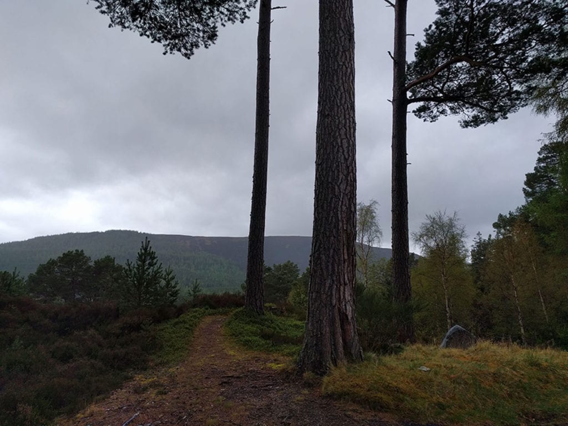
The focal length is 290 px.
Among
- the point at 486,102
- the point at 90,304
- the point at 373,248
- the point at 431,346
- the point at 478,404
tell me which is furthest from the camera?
the point at 373,248

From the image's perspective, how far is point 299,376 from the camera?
3.62m

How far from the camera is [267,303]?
39.8 ft

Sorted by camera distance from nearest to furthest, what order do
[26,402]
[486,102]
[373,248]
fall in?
[26,402], [486,102], [373,248]

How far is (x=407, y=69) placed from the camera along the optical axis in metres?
8.00

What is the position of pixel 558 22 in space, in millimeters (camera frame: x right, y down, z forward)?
(6081, -4224, 6375)

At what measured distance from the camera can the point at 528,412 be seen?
9.11 feet

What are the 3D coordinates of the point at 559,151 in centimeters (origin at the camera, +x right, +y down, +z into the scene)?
(1043, -232, 1087)

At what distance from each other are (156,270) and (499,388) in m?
12.8

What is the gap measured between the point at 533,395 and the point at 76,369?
6542 mm

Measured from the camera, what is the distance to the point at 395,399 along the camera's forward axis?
2807mm

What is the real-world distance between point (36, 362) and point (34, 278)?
95.1ft

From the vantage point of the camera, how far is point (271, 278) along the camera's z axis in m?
33.2

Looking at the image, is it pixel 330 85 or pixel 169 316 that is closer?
pixel 330 85

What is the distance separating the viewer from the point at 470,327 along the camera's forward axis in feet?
64.7

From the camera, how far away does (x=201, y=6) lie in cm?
715

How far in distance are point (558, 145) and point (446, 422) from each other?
11.1 meters

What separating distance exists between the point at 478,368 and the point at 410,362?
78 cm

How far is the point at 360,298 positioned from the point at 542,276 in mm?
18150

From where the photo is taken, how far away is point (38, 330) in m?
7.14

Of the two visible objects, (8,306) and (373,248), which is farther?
(373,248)

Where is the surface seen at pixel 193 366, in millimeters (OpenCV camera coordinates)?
(-1558, 2650, 4969)

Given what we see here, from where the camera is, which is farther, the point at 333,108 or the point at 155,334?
the point at 155,334
